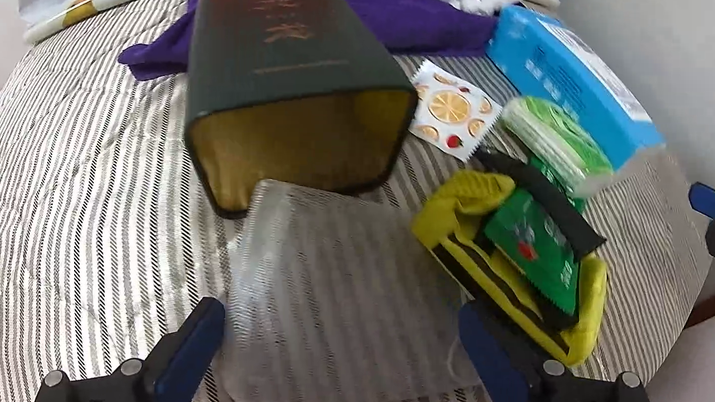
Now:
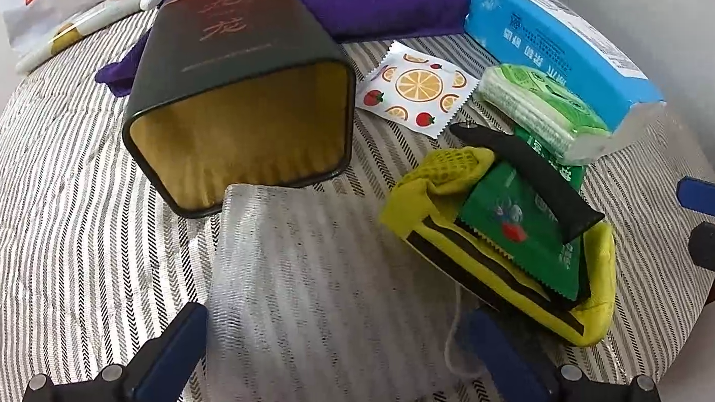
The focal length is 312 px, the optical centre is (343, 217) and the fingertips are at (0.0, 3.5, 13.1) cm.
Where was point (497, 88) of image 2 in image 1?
[521, 119]
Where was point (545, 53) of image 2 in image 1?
[563, 89]
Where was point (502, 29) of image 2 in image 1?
[524, 59]
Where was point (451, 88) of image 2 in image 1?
[478, 113]
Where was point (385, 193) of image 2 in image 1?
[418, 207]
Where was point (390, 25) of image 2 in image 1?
[422, 43]
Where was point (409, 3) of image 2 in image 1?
[442, 25]
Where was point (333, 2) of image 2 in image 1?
[368, 13]
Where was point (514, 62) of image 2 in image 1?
[534, 94]
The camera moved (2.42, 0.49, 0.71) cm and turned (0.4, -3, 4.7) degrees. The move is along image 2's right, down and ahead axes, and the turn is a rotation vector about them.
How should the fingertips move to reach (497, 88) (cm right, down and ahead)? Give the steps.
Same point in image 1: (521, 119)
Lens distortion: too large to triangulate
Estimated depth ~ 14.7 cm
Right of the camera ~ 8.5 cm
Down from the camera ~ -7.1 cm
From the fingertips = (right, down, depth) - fingertips = (8.5, -7.1, 14.7) - (0.0, 3.5, 13.1) = (8.5, -10.6, 1.6) cm
Between the fingers? no
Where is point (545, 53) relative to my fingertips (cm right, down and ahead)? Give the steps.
Same point in image 1: (563, 89)
Lens distortion: too large to triangulate
Estimated depth ~ 15.1 cm
Right of the camera ~ 13.2 cm
Down from the camera ~ -10.7 cm
From the fingertips = (right, down, depth) - fingertips = (13.2, -10.7, 15.1) - (0.0, 3.5, 13.1) = (13.2, -14.2, 2.0) cm
Between the fingers? no
